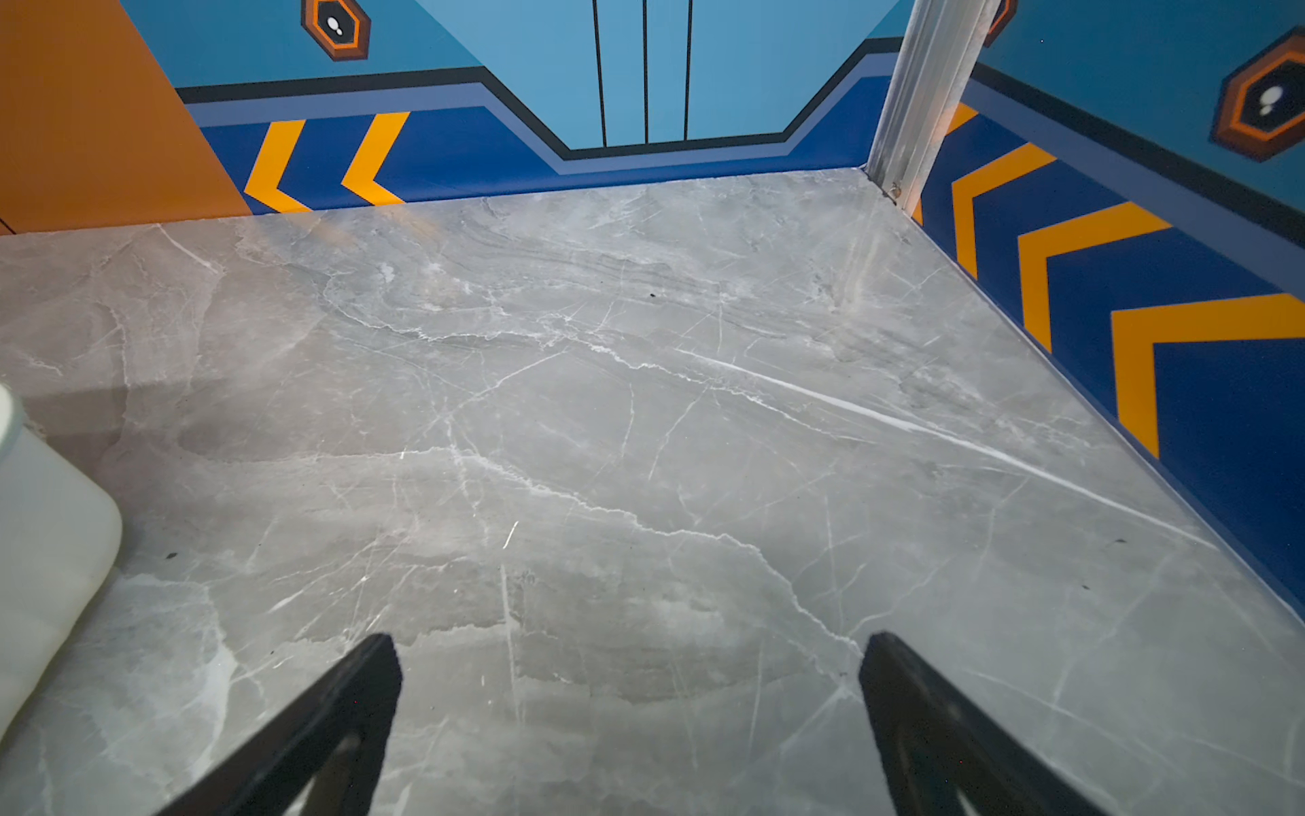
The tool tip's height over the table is 2.8 inches.
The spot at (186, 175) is 0.8 inches above the table.
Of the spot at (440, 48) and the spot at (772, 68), the spot at (440, 48) is higher.
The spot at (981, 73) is 2.7 inches above the table.
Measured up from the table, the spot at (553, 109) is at 1.9 inches.
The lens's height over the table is 6.9 inches.
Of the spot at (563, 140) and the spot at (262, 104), the spot at (262, 104) is higher.
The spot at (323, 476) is 0.0 inches above the table.
